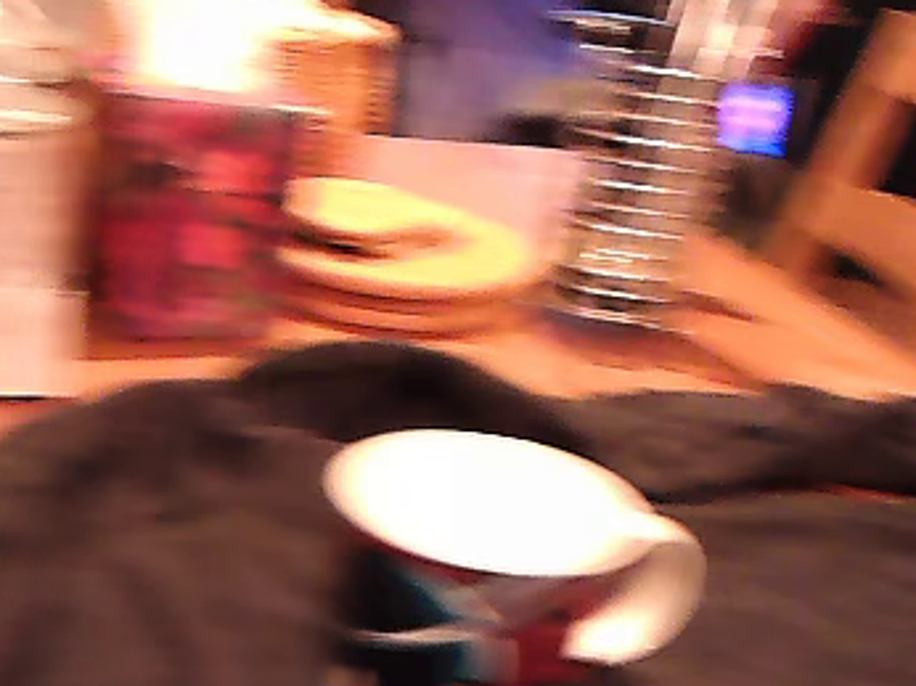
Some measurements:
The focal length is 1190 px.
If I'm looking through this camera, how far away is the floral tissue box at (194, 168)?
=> 62.6 cm, roughly.
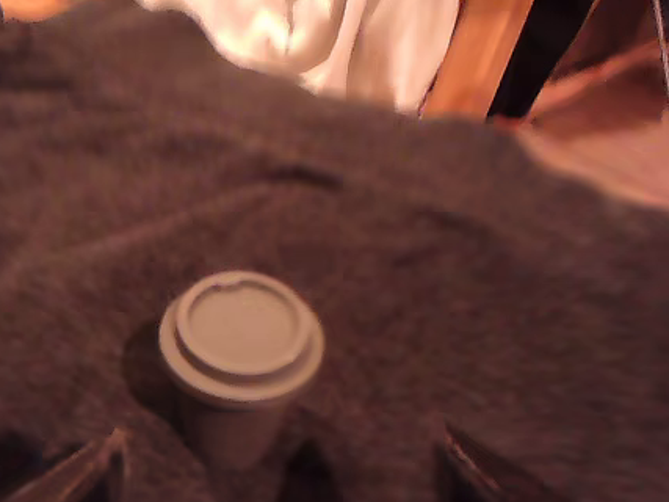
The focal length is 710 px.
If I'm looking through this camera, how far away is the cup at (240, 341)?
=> 15.2 cm, roughly.
